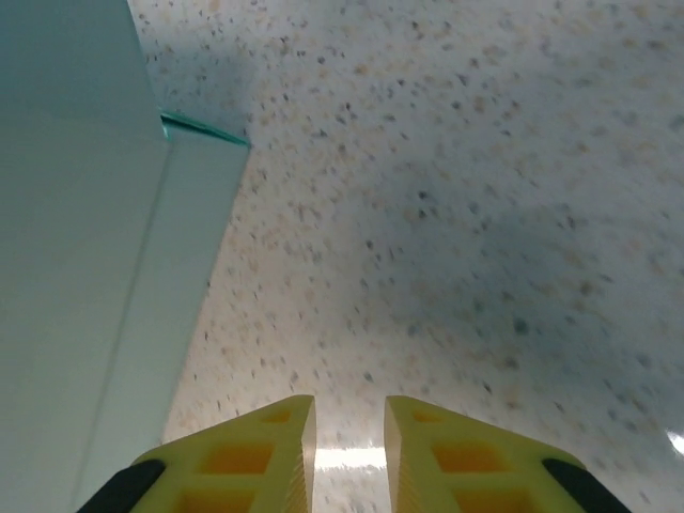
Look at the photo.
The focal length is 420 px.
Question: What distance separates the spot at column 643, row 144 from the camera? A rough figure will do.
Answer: 10 cm

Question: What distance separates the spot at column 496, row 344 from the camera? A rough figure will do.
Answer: 11 cm

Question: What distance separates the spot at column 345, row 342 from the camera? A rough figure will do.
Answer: 13 cm

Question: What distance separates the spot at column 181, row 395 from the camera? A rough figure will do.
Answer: 16 cm

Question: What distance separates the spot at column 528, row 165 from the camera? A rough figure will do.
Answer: 11 cm

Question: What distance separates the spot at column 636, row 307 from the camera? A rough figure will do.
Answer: 10 cm

